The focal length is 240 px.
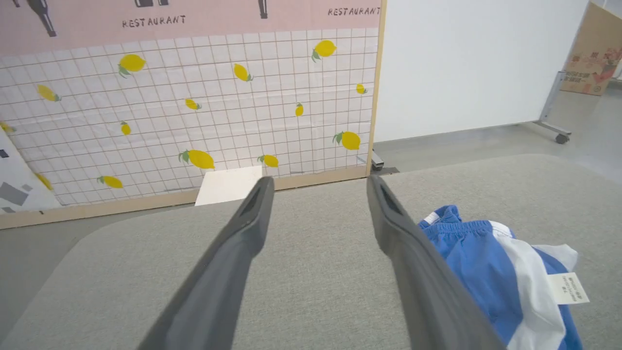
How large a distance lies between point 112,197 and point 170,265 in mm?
821

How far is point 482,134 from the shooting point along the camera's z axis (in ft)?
4.779

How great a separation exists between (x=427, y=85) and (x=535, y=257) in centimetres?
109.0

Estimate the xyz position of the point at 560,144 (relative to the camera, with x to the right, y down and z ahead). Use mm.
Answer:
(1505, -129, 1348)

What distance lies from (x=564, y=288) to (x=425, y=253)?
0.248m

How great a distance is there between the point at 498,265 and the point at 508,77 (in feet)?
4.659

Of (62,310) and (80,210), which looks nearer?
(62,310)

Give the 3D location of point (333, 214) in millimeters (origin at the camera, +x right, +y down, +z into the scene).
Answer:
(40, 83, 403)

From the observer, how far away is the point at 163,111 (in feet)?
2.567

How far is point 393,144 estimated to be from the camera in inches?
51.94

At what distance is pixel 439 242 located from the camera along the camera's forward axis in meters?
0.278

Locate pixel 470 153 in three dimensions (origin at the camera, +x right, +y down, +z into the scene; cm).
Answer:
(87.4, -6.8, 126.7)

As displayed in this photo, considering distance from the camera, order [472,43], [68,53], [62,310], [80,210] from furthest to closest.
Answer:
[472,43], [80,210], [68,53], [62,310]

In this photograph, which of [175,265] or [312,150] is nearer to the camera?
[175,265]

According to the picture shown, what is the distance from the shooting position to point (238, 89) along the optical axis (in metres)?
0.796

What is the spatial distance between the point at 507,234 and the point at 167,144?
955 millimetres

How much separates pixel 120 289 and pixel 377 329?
1.087 feet

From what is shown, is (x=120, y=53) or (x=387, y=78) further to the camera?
(x=387, y=78)

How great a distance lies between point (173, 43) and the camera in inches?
27.12

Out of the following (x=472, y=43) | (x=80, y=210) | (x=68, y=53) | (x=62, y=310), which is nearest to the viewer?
(x=62, y=310)

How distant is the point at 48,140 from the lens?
2.467 ft

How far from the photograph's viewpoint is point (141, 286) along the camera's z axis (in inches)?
12.04

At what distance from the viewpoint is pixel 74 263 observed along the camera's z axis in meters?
0.357
